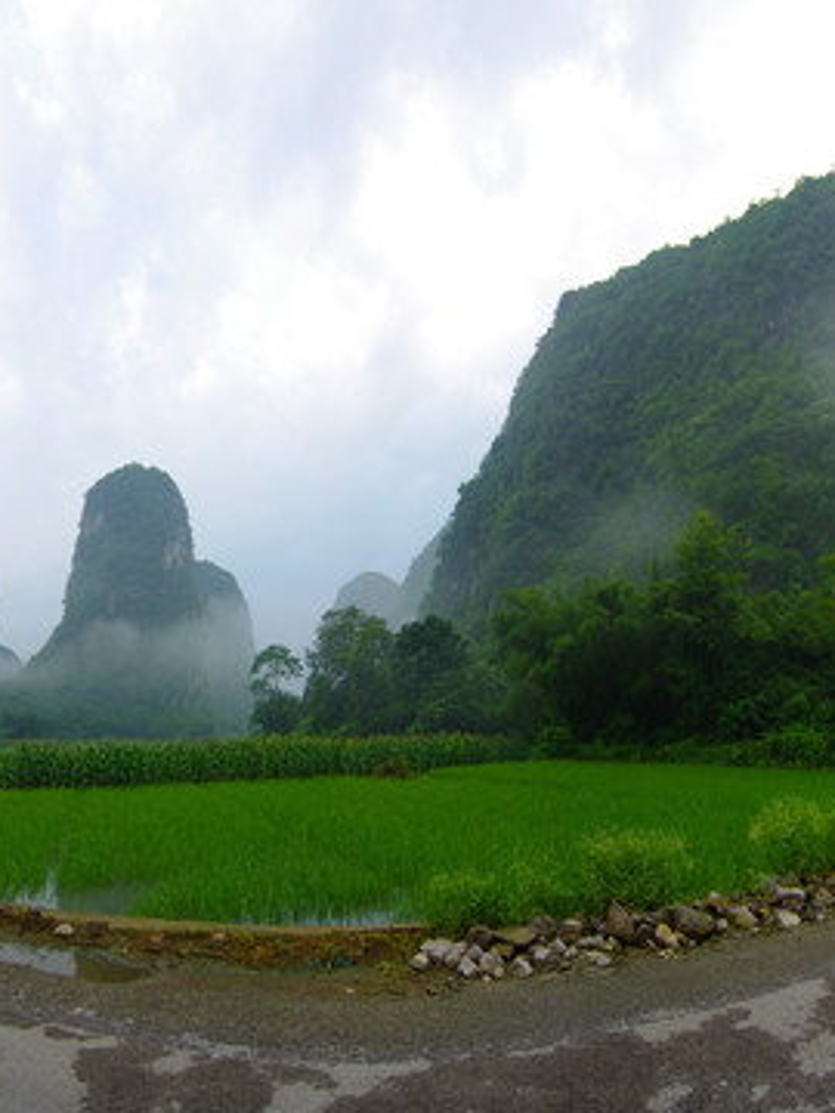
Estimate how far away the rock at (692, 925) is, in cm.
528.5
